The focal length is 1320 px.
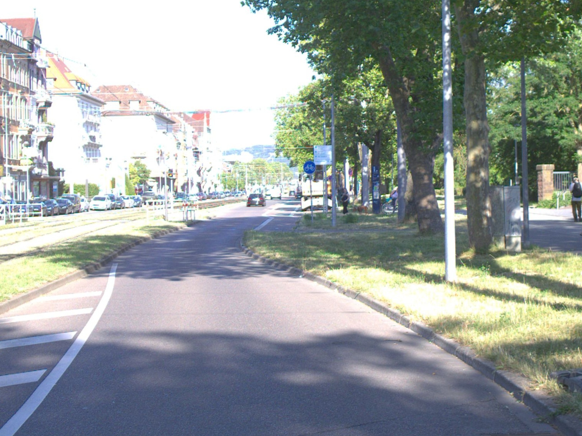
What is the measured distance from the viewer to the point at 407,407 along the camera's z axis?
9933mm

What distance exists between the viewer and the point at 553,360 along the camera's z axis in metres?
11.1

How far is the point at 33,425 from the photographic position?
9177 millimetres

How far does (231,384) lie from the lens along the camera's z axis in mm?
11200

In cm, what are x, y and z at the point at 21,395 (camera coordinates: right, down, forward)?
(-219, 143, 1072)

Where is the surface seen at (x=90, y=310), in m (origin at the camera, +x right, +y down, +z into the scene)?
(-2.96, 1.36, 19.48)

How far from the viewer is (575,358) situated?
1099 cm

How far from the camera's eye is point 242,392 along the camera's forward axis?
425 inches

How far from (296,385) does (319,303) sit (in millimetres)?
9428

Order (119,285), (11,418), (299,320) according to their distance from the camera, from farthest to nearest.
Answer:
(119,285) → (299,320) → (11,418)

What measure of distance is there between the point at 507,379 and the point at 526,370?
198 millimetres

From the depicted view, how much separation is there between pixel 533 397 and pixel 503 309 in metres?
6.27

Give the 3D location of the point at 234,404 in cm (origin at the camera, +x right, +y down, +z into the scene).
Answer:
(-44, 144, 1024)

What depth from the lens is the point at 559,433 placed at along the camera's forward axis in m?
8.62

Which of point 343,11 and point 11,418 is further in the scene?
point 343,11

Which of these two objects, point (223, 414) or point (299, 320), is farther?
point (299, 320)

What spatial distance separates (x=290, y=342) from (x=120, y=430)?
5.89 metres

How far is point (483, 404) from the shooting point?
1013 cm

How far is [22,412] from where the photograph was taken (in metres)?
9.78

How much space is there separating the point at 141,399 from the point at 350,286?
12.7 meters

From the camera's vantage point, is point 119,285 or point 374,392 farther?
point 119,285

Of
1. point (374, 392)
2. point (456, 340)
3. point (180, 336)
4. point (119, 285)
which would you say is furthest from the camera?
point (119, 285)

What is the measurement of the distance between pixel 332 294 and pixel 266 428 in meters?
14.1
